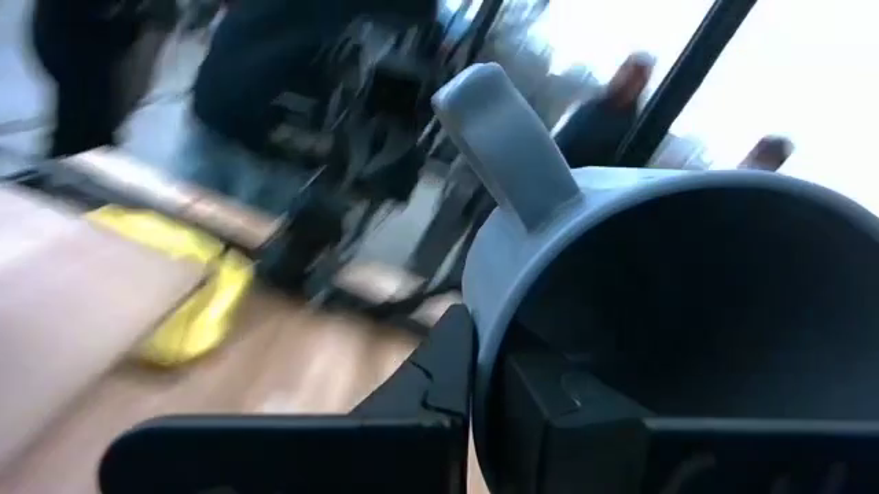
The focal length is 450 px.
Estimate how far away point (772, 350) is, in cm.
11.8
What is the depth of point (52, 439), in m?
0.365
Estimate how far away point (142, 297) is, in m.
0.354
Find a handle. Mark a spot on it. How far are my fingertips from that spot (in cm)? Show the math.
Where the fingertips would meet: at (483, 328), depth ≈ 11.0 cm
Handle: at (492, 124), depth ≈ 9.0 cm
Ahead = object depth - fingertip depth = 9.0 - 11.0 = -2.0 cm
Right of the fingertips ≈ 0.0 cm
Down from the fingertips ≈ -4.5 cm
Distance = √(ahead² + right² + down²) = √((-2.0)² + 0.0² + (-4.5)²) = 4.9 cm
